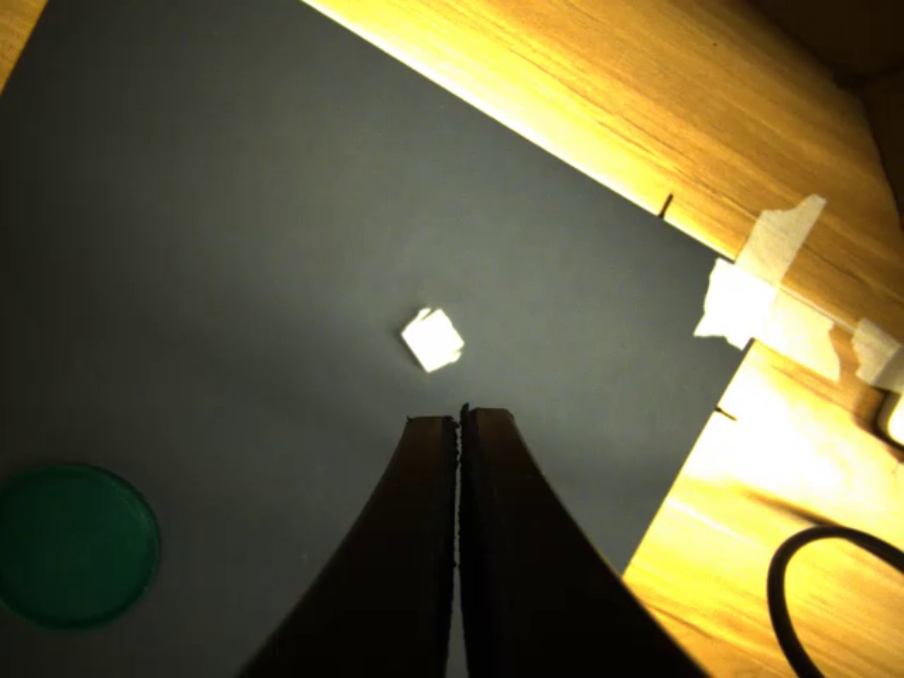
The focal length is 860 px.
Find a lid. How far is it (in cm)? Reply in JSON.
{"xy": [72, 547], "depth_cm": 36.8}
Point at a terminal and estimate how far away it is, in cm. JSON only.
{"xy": [434, 341], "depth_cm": 38.1}
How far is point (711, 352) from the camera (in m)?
0.401
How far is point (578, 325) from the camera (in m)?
0.392
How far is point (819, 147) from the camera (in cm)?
39.8
